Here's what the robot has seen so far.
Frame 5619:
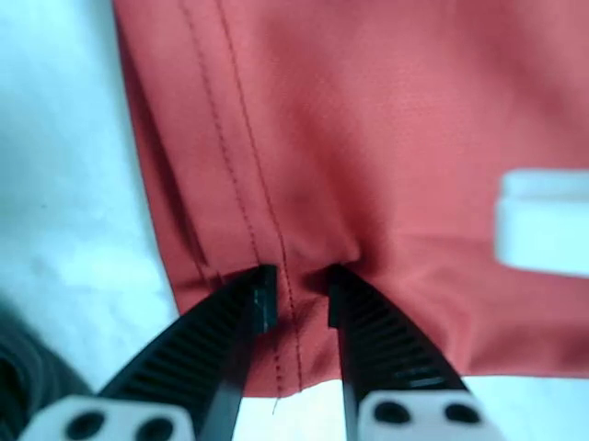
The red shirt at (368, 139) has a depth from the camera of 0.102 m.
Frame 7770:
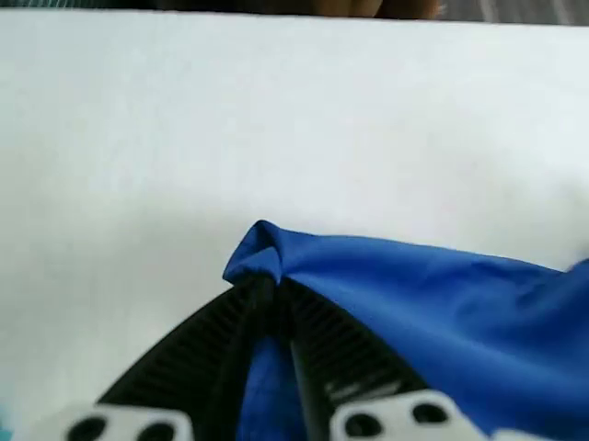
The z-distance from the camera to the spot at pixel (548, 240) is 0.259 m.
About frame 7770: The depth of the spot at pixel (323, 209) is 0.262 m.
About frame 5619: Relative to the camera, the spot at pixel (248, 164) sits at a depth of 0.104 m.
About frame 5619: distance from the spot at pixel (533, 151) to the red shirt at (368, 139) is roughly 0.045 m
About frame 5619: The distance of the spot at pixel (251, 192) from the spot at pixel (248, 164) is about 0.007 m.
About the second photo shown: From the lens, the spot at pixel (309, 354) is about 0.097 m away.
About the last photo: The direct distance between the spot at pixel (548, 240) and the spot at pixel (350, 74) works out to 0.172 m.
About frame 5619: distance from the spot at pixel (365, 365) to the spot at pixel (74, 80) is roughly 0.091 m
